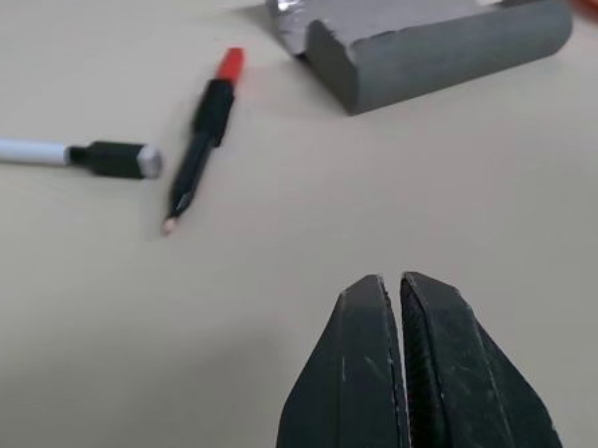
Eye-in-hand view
Which is at a greater distance from the camera, the surface at (242, 81) or the surface at (43, 139)? the surface at (242, 81)
In this picture, how far from the camera is the surface at (290, 39)? 31.4 cm
The surface at (195, 201) is less than 32 cm from camera, true? yes
If I'm looking through this camera, how far away is the surface at (402, 110)? 27.1 cm
Report the depth value at the surface at (371, 71). 25.3 cm
Q: distance between the surface at (43, 139) and the surface at (207, 120)? 7.4 cm
How far does the surface at (242, 81) sit from the surface at (195, 201)? 9.4 cm
Find the depth of the surface at (207, 120). 24.8 cm
